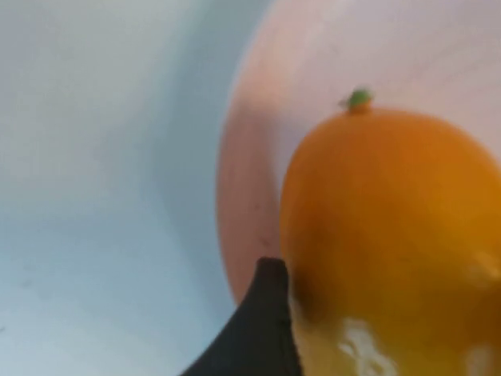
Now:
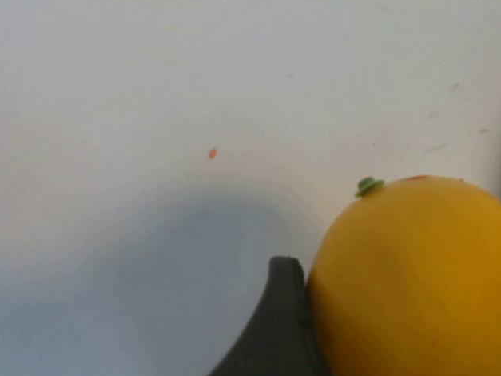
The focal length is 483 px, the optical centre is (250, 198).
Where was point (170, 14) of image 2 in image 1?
out of view
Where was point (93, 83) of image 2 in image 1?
out of view
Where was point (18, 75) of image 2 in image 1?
out of view
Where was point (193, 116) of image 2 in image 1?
out of view
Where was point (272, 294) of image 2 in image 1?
on the gripper
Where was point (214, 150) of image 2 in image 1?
out of view
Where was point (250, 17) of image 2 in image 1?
out of view
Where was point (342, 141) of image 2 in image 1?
out of view
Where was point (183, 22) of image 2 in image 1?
out of view
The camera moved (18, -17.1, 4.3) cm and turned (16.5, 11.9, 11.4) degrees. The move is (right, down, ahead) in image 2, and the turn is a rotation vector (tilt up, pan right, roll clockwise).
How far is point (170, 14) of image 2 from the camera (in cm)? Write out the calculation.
In image 1: out of view, so can't triangulate
Estimated depth ≈ 16.5 cm
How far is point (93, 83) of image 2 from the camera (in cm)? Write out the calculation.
In image 1: out of view, so can't triangulate
Estimated depth ≈ 16.1 cm
